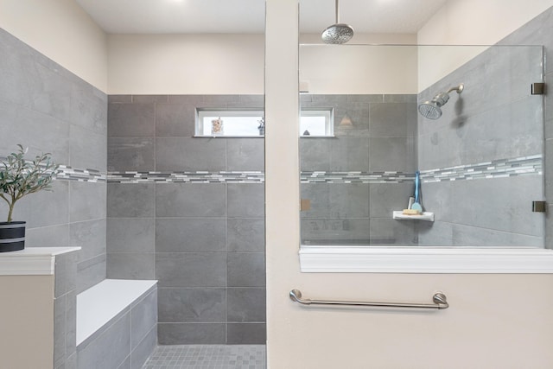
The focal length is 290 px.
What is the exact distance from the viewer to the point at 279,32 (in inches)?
43.6

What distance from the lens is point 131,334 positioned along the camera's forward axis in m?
2.03

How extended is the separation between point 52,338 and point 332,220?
1.40 meters

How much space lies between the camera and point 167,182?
8.33 ft

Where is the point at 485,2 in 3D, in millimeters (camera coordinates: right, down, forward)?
(1254, -1096, 1729)

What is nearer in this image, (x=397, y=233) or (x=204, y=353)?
(x=397, y=233)

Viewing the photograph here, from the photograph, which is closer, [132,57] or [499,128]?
[499,128]

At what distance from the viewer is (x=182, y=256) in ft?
8.27

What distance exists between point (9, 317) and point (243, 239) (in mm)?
1538

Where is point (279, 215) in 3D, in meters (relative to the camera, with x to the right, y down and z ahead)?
(0.01, 0.12, 1.10)

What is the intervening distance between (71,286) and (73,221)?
2.96ft

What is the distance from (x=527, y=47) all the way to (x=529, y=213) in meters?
0.78

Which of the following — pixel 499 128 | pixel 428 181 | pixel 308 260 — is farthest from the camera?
pixel 428 181

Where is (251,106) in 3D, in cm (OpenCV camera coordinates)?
(-22, -69, 254)

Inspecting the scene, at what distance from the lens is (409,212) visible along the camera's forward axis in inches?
72.1

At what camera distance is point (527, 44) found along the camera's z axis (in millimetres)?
1370

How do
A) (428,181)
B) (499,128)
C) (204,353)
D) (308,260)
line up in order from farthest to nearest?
(204,353) > (428,181) > (499,128) > (308,260)

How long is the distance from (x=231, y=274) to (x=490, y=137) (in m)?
2.09

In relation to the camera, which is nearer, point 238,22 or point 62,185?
point 62,185

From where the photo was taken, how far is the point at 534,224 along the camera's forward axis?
1.26 metres

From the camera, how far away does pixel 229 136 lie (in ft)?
8.28

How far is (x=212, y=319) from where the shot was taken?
250 cm

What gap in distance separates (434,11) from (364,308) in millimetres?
2218
